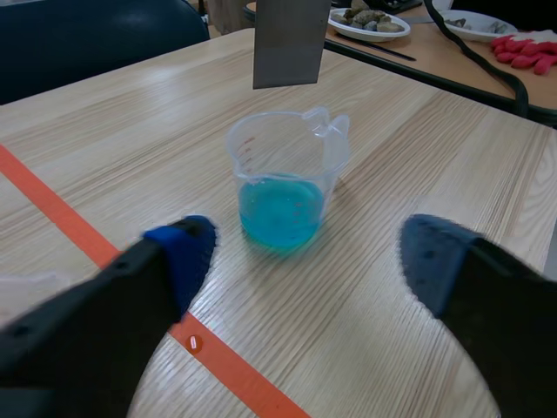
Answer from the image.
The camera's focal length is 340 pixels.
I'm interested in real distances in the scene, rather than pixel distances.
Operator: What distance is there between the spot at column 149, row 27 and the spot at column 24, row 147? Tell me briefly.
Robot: It's about 0.319 m.
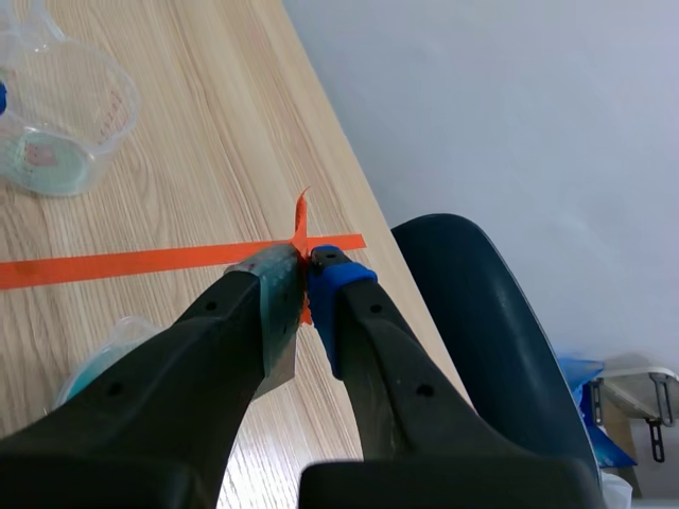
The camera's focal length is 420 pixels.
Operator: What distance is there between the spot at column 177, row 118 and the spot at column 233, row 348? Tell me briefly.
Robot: It's about 0.409 m.
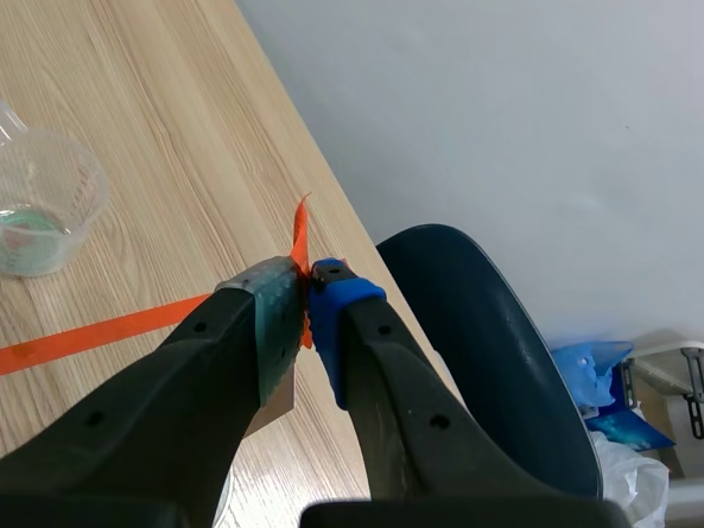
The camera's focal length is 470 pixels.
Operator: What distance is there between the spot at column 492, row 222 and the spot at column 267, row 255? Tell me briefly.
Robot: It's about 0.932 m.
